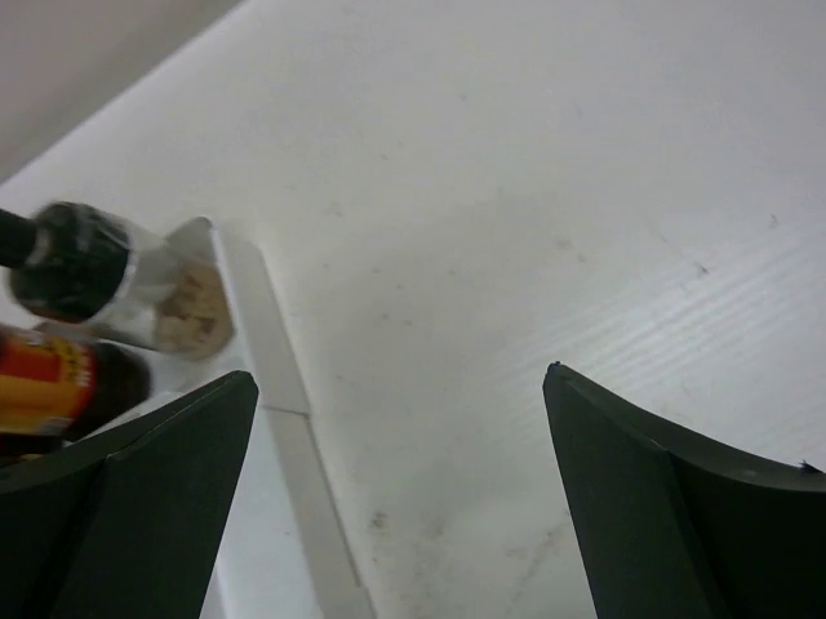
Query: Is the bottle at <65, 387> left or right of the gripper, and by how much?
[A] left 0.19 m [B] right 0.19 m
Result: A
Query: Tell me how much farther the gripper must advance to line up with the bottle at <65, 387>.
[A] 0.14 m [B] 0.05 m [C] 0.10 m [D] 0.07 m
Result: D
